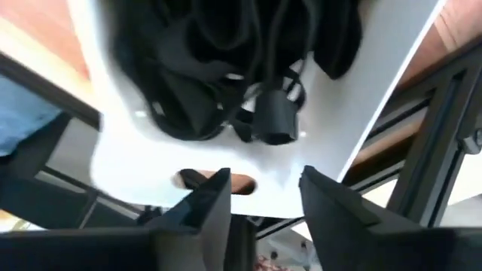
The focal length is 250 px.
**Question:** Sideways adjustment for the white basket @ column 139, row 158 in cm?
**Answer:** Left: 7.9 cm

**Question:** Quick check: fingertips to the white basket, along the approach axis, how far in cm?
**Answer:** Roughly 4.6 cm

